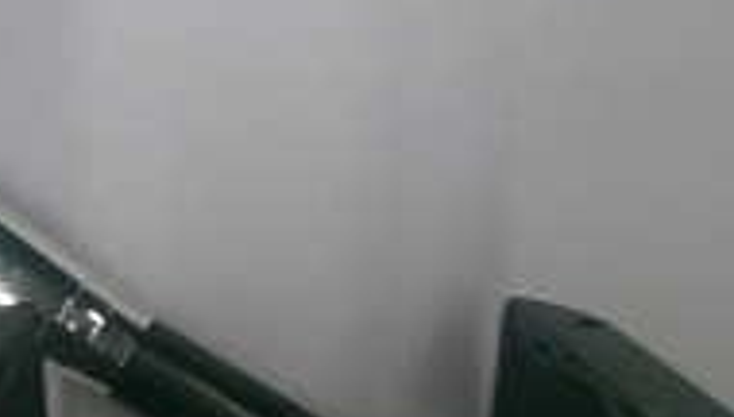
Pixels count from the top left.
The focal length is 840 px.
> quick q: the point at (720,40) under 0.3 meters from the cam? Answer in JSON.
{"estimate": true}
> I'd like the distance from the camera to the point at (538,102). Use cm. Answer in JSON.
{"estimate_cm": 11.7}
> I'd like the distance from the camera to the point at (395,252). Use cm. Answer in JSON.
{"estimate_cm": 11.5}
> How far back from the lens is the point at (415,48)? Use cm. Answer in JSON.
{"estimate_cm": 11.5}
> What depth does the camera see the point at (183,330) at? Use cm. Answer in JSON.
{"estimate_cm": 11.1}
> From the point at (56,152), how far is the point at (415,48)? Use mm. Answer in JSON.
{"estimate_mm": 49}
